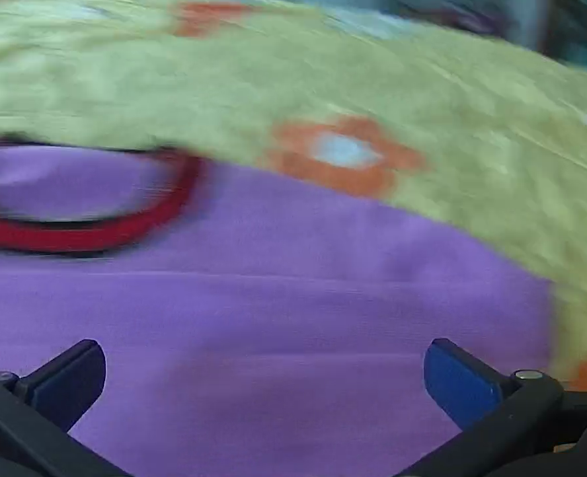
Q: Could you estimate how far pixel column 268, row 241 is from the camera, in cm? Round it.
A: It's roughly 22 cm from the lens.
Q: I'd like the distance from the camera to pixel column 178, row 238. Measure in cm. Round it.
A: It's 22 cm away.
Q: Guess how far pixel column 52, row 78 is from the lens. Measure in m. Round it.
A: I'd say 0.37 m.
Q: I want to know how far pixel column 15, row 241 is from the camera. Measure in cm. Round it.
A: Estimated at 21 cm.
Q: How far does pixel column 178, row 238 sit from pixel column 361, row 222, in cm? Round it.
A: I get 9 cm.
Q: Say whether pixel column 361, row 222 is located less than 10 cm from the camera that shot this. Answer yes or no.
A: no
